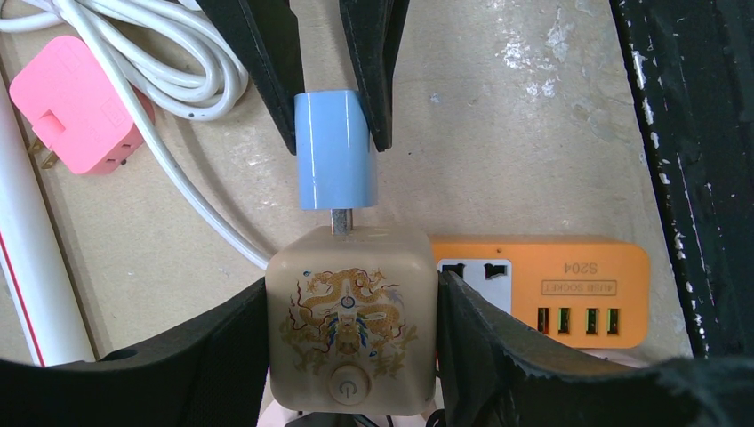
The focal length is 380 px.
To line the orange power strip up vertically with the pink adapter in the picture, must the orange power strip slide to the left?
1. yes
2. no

1

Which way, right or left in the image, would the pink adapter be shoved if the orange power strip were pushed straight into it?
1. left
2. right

1

